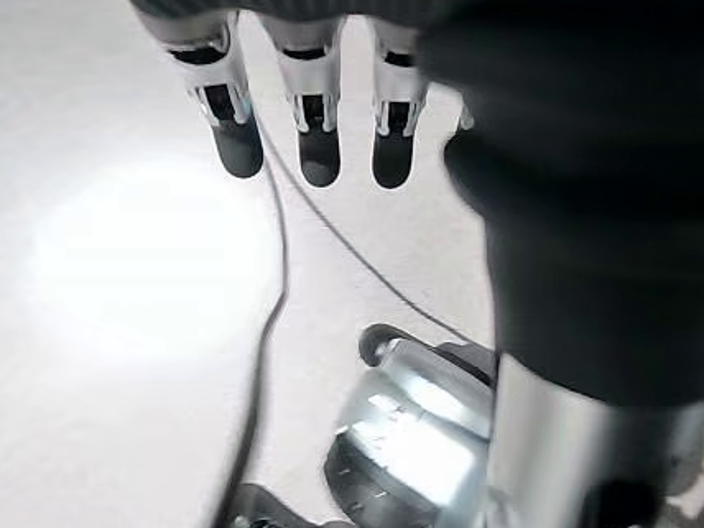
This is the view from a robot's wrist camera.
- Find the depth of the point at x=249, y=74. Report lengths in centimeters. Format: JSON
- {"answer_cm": 72.2}
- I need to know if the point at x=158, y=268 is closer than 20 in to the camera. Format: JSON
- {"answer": false}
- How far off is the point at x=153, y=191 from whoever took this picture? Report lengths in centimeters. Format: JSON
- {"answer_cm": 69.0}
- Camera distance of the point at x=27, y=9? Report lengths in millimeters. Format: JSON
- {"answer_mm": 734}
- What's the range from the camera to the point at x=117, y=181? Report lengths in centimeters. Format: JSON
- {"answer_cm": 69.3}
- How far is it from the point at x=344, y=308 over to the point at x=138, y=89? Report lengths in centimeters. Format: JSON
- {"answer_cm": 40.8}
